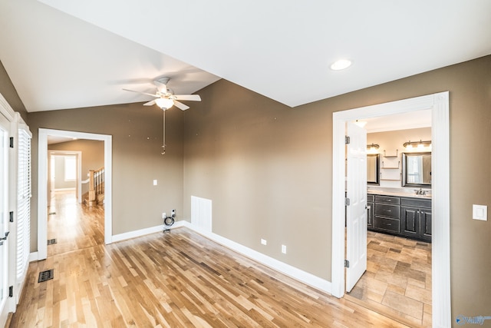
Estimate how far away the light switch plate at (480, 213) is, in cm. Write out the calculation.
Opposite edges: (479, 204), (479, 220)
True size ≈ 12.6 cm
Size in the image = 220 - 204 = 16 px
Focal length ≈ 200 px
Distance = focal length * true size / size in the image = 200 * 12.6 / 16 = 157.5 cm
